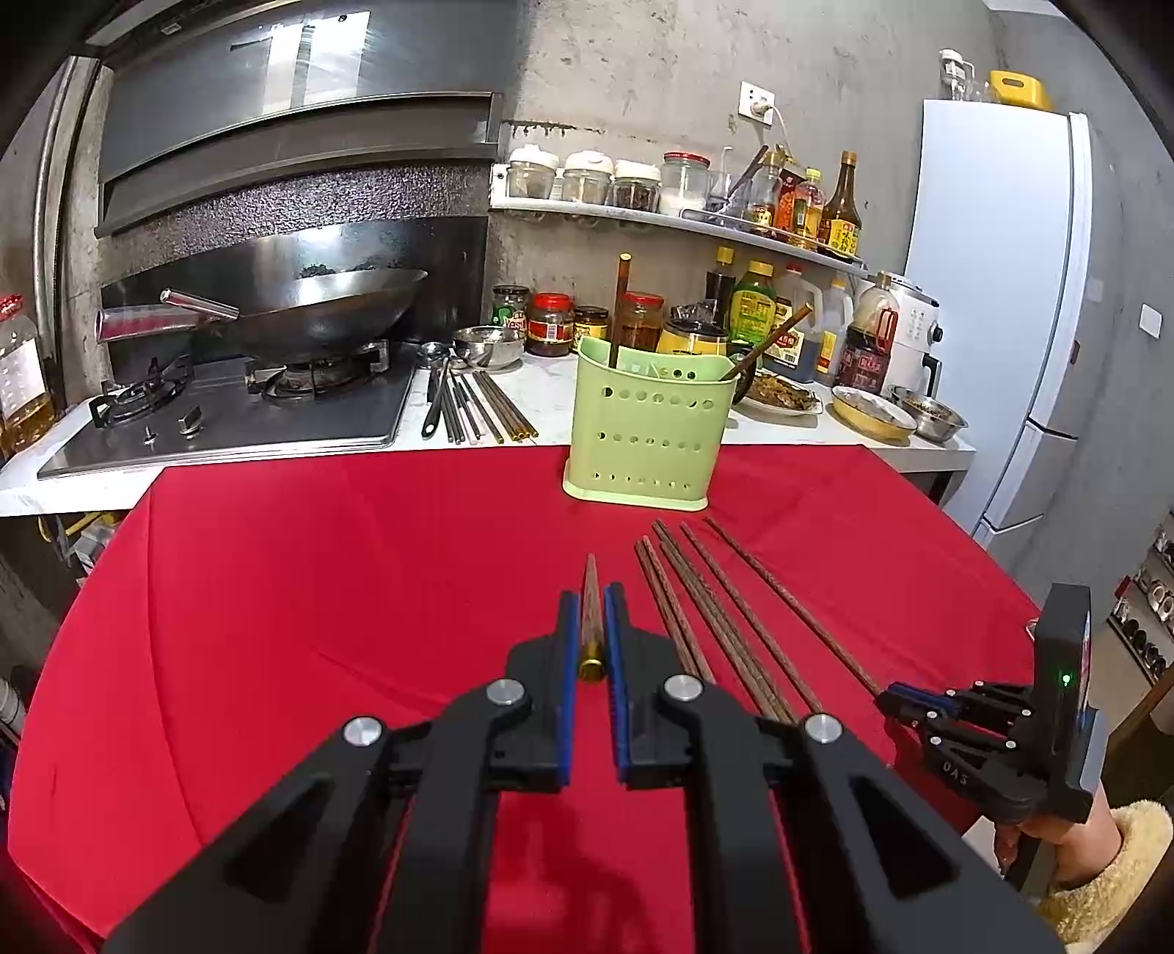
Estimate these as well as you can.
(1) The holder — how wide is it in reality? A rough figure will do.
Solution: 13 centimeters.
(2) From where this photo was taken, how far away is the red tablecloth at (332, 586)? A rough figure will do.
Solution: 29 centimeters.
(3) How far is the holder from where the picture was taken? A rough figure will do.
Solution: 39 centimeters.
